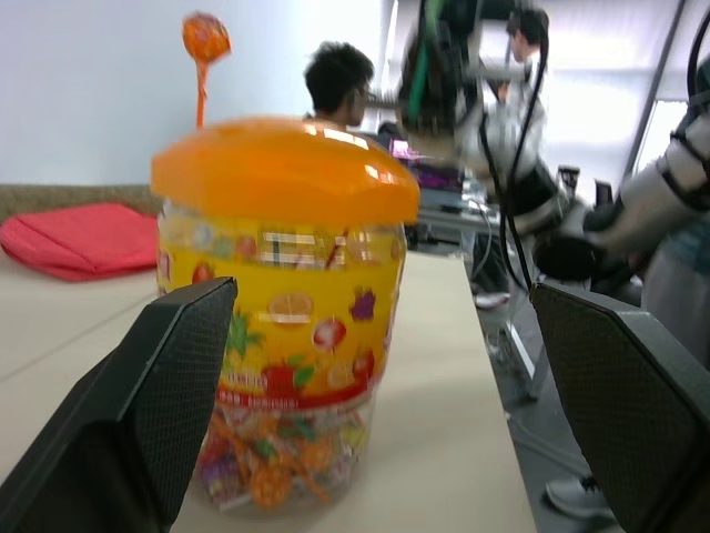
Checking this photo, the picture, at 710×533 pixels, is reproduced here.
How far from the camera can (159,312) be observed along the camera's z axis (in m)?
0.073

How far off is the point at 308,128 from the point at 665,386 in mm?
161

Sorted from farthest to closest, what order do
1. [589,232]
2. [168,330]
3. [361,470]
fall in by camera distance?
1. [589,232]
2. [361,470]
3. [168,330]

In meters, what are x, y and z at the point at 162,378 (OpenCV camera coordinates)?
(-0.028, 0.016, 0.064)

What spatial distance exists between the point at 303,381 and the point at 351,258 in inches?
2.21

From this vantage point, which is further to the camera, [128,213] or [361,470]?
[128,213]

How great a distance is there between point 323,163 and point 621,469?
13.6cm

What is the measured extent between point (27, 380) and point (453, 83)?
0.368 meters

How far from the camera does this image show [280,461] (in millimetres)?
205

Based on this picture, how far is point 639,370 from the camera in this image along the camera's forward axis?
2.58 inches

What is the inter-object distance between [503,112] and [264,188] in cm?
27.4

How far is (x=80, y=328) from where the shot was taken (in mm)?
380

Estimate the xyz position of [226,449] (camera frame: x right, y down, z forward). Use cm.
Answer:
(-6.0, 8.5, 20.3)

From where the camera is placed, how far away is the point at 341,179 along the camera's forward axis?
0.170 m

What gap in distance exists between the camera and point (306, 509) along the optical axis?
0.733 feet

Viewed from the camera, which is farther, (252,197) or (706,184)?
(706,184)

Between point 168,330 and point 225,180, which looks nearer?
point 168,330

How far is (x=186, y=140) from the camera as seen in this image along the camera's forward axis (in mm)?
184

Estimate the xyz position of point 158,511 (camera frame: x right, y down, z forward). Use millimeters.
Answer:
(-29, 37, 65)

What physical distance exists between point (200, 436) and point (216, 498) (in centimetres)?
16.2

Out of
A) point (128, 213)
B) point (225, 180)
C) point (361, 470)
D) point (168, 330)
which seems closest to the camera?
point (168, 330)

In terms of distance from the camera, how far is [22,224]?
56.6 centimetres

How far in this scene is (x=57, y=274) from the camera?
18.98 inches
